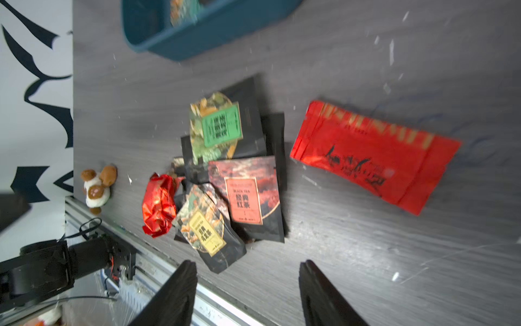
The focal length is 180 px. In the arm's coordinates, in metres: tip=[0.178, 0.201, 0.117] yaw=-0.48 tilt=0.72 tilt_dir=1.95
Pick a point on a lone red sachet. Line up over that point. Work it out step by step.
Lone red sachet: at (372, 157)
Spot straight below the gripper: (313, 216)
Offset right in the image ≈ 0.051 m
Offset up in the image ≈ 0.054 m
Image right, in the arm's axes = (cos(yaw), sin(yaw)) = (cos(-0.48), sin(-0.48)) = (0.887, -0.462)
Image up, in the arm's axes = (-sin(yaw), cos(yaw)) = (0.462, 0.887)
Move = offset right × image right + offset up × image up = 0.051 × (0.887, -0.462) + 0.054 × (0.462, 0.887) = (0.070, 0.024) m
Goal = tip + move = (0.178, 0.201) + (0.070, 0.024) = (0.248, 0.225) m
Distance to move = √(0.070² + 0.024²) = 0.074 m
Lined up before moving (within 0.02 m)? 0.074 ≥ 0.02, so no
